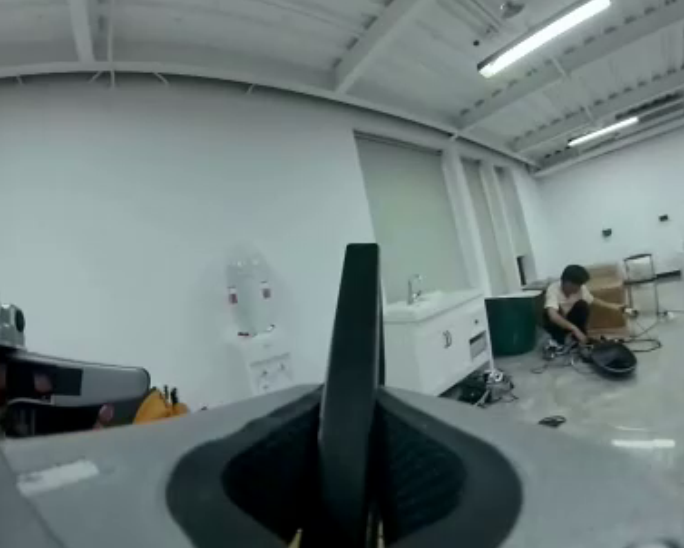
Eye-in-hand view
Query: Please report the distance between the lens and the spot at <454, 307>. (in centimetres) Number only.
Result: 209
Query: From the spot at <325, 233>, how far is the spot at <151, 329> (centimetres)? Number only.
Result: 138
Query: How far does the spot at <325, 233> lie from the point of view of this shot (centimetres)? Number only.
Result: 212
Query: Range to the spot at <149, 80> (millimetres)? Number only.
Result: 1484
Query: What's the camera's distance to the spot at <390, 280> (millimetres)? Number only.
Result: 2562
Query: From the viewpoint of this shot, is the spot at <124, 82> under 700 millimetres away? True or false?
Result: False.
